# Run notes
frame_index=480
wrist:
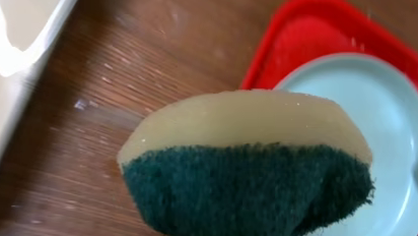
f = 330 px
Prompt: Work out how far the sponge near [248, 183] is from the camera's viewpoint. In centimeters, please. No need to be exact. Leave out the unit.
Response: 6

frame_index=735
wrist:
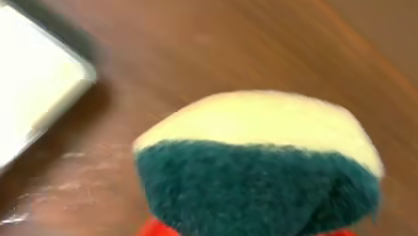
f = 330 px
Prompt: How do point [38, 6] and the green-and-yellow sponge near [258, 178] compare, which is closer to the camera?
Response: green-and-yellow sponge near [258, 178]

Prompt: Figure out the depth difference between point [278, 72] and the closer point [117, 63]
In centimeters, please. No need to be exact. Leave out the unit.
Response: 5

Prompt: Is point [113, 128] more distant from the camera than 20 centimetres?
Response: Yes

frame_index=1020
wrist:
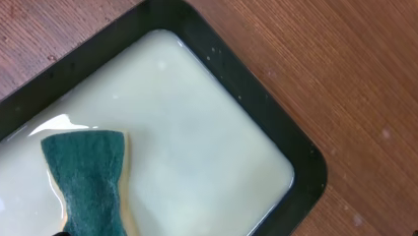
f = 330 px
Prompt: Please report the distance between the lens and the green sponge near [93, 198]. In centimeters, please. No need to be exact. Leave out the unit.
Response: 21

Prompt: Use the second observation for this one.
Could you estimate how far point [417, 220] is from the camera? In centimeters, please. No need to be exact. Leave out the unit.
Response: 36

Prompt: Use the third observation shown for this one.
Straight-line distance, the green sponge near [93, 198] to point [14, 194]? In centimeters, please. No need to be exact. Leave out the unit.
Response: 6

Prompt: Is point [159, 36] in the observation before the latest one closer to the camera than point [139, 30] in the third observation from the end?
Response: No

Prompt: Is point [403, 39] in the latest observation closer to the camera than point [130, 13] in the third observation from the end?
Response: No

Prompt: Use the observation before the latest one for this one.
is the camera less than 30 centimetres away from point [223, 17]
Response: No

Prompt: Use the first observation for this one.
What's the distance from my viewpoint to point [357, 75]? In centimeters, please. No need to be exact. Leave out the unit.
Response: 26

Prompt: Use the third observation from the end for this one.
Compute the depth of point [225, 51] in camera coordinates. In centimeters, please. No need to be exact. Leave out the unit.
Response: 24

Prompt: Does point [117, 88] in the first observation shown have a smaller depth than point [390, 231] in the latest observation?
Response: Yes

